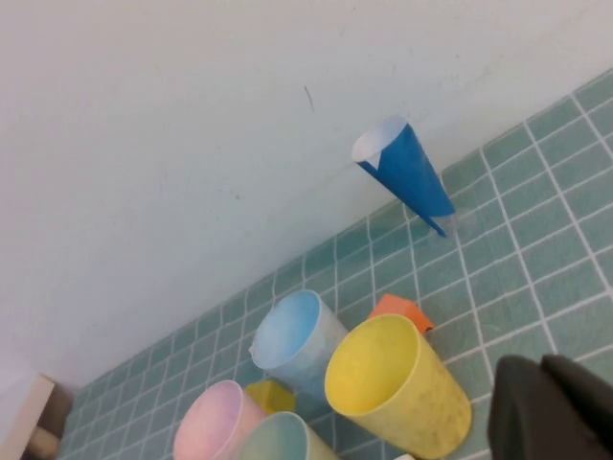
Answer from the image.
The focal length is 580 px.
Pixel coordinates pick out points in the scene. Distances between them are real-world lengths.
Work out how far pixel (580, 208) is from pixel (327, 123). No need to be exact. Answer: 27 cm
How distant is pixel (355, 252) from pixel (269, 50)? No need to be exact. Answer: 23 cm
depth from camera for pixel (327, 123)
No need to be exact. Answer: 62 cm
i need the depth for pixel (202, 418)
No need to be exact. Answer: 49 cm
Find the depth of pixel (355, 252). No need to be exact. Answer: 64 cm
Which is closer: pixel (580, 208), pixel (269, 50)? Answer: Pixel (580, 208)
What's the depth of pixel (218, 95) in this frame? No need to be exact. Answer: 60 cm
Now find how far pixel (202, 418) is from pixel (218, 95). No need to be exact. Answer: 32 cm
